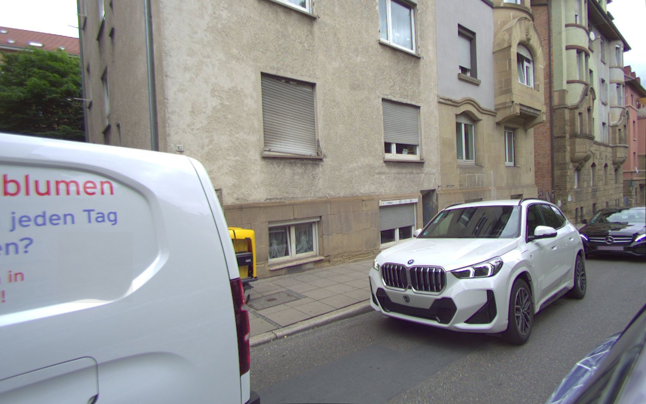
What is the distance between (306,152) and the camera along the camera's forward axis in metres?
7.69

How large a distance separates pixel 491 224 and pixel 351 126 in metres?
3.96

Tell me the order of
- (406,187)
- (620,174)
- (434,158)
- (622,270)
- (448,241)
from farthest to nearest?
(620,174), (434,158), (406,187), (622,270), (448,241)

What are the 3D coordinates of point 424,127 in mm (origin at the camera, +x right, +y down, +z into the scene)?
(3360, -2150, 10585)

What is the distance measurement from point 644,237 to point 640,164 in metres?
38.3

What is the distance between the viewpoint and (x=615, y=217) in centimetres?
1071

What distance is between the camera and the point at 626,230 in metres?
8.81

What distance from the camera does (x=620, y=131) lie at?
1093 inches

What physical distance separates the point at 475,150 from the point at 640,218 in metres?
5.31

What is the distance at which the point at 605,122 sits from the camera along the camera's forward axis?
25971 mm

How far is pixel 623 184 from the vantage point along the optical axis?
97.8 ft

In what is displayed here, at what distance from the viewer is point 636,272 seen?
281 inches

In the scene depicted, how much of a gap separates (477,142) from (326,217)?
8.64 metres

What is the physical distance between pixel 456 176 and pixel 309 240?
6.62 m

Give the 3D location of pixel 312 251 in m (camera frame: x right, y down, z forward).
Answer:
(-0.16, 1.22, 7.89)

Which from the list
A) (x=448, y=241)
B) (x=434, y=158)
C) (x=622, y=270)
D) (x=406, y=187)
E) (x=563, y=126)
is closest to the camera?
(x=448, y=241)

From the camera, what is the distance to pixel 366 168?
8843 mm

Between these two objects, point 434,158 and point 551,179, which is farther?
point 551,179

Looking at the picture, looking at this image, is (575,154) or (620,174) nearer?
(575,154)

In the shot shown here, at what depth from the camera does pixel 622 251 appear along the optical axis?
345 inches

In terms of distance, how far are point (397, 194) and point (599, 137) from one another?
24161 millimetres

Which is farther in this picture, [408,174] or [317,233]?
[408,174]

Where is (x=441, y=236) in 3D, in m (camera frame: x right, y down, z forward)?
(1.81, 0.54, 4.92)
